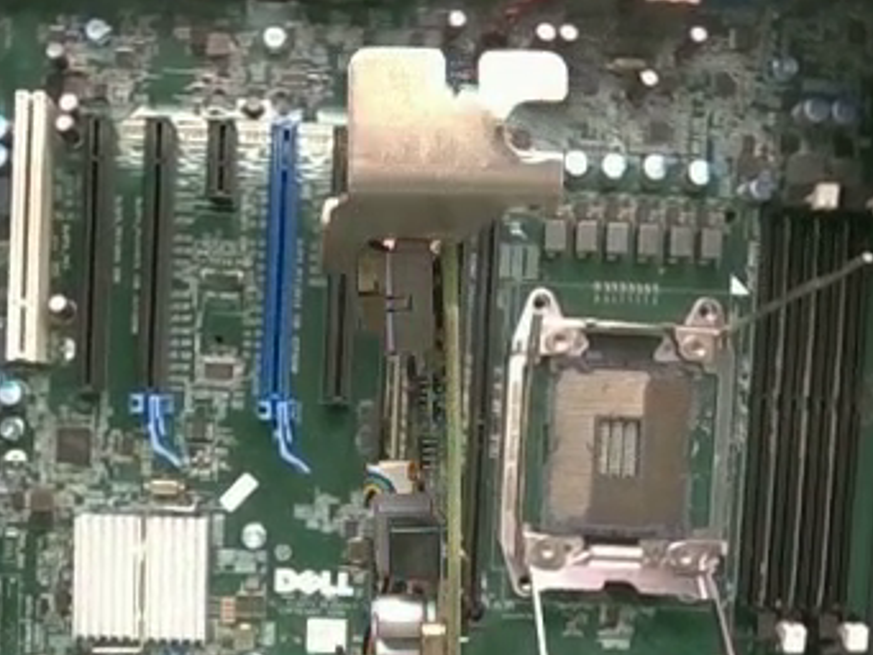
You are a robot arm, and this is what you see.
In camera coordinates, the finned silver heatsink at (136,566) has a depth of 13 inches.
